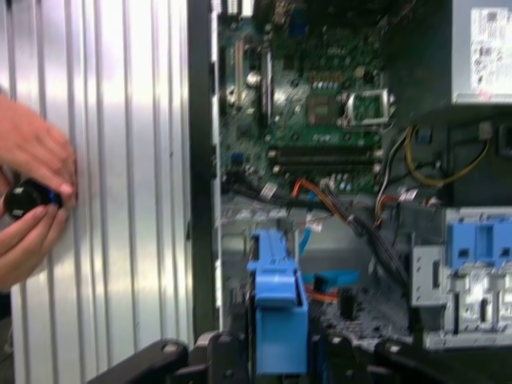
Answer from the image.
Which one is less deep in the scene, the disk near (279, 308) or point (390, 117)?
disk near (279, 308)

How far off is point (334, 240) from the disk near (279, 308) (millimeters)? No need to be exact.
367

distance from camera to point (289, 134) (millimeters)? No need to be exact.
447

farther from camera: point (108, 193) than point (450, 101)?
Yes.

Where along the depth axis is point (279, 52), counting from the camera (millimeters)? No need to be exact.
441

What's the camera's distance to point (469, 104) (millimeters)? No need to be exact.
317

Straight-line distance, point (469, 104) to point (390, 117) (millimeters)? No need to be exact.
121

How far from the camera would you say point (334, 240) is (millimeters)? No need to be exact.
474

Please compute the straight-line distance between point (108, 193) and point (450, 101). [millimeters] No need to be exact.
440

